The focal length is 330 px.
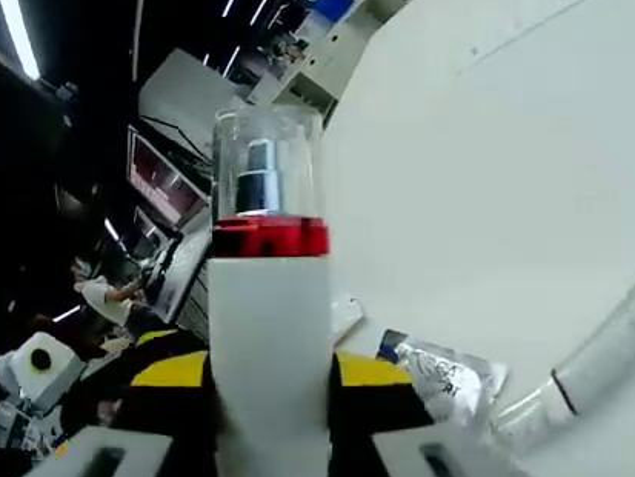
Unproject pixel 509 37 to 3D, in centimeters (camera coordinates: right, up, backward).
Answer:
(25.4, 24.0, -29.6)

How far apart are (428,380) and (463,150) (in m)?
0.22

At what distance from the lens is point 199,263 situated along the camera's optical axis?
55.3 centimetres

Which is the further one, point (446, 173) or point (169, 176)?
point (169, 176)

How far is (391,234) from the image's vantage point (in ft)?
1.12

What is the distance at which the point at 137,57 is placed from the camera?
3.42m

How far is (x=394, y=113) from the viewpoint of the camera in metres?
0.49

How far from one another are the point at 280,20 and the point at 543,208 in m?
5.46

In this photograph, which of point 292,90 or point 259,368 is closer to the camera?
point 259,368

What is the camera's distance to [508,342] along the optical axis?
17.0 cm

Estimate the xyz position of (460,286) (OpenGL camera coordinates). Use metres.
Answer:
(0.110, -0.038, -0.229)

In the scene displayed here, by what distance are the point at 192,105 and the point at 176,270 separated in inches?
171.03

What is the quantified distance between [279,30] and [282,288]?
217.33 inches

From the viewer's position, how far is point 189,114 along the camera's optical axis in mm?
4233

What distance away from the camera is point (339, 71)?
264.4 centimetres

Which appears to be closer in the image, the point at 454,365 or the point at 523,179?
the point at 454,365

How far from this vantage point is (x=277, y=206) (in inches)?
3.65

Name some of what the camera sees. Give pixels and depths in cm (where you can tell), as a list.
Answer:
- slim clear tube (608, 345)
- crinkled foil sachet (446, 376): 19.5 cm
